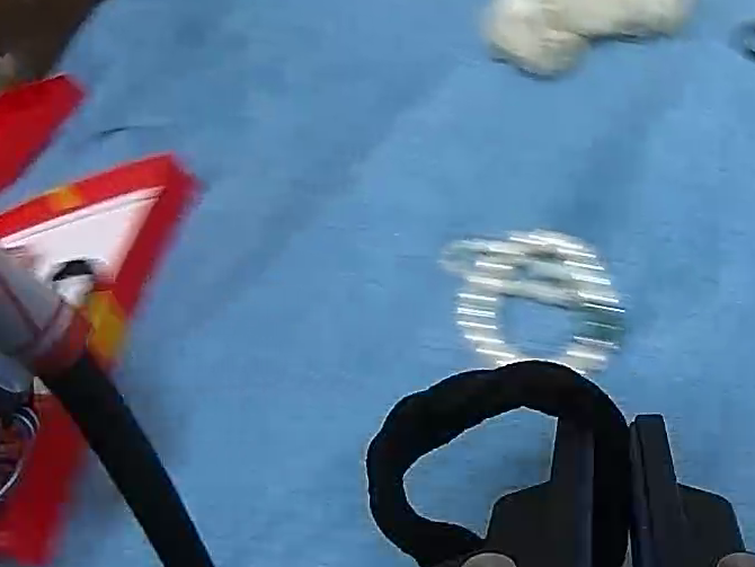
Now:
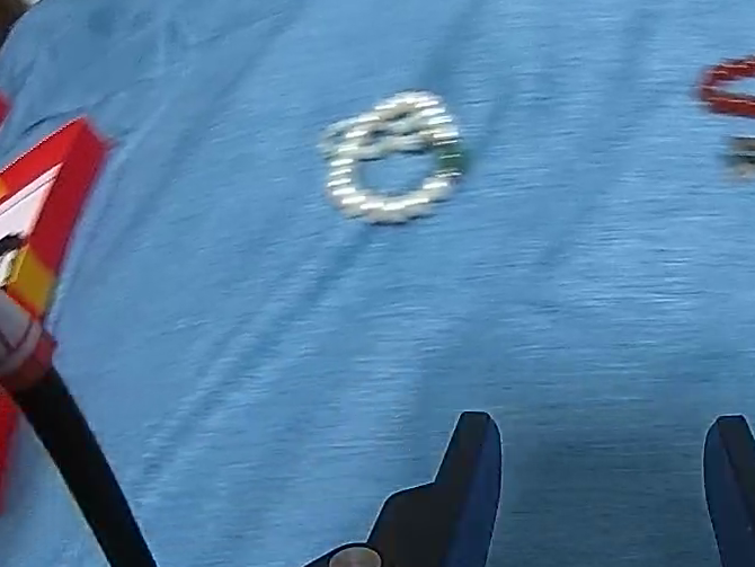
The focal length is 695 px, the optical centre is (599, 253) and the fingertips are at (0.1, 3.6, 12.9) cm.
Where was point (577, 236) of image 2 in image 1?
[729, 441]
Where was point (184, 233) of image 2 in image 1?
[285, 321]
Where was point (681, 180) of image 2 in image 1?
out of view
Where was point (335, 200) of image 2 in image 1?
[466, 339]
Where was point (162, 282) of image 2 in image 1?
[258, 371]
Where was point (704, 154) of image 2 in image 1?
out of view
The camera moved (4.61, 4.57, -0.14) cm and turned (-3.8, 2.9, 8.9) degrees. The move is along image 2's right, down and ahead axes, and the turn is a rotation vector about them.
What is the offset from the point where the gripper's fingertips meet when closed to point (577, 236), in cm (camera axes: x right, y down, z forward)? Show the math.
Same point in image 1: (729, 441)
Lens distortion: small
With the camera's turn undone = (729, 441) rotated by (3.8, -2.9, -8.9) degrees = (715, 372)
Shift in x = 715 - 577 = 138 px
Pixels from centre = 715 - 599 = 116 px
Depth = (focal length * move right - pixels from centre * move ahead) / shift = (695 * 4.61 - 116 * (-0.14)) / 138 = (3203.95 - (-16.24)) / 138 = 3220.19 / 138 = 23.3 cm
Right of the camera = (x - centre x) * depth / focal length = (577 - 599) * 23.3 / 695 = -0.7 cm
Down from the camera = (y - centre y) * depth / focal length = (236 - 253) * 23.3 / 695 = -0.6 cm
From the fingertips = (right, down, depth) - fingertips = (-0.7, -0.6, 23.3) - (0.1, 3.6, 12.9) = (-0.8, -4.2, 10.4) cm
Between the fingers? no
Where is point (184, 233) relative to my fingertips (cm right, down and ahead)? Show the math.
Same point in image 1: (285, 321)
Lens distortion: too large to triangulate
Depth: about 29.3 cm
Right of the camera: about -20.1 cm
Down from the camera: about -0.9 cm
From the fingertips = (right, down, depth) - fingertips = (-20.1, -0.9, 29.3) - (0.1, 3.6, 12.9) = (-20.2, -4.5, 16.4) cm
Between the fingers? no
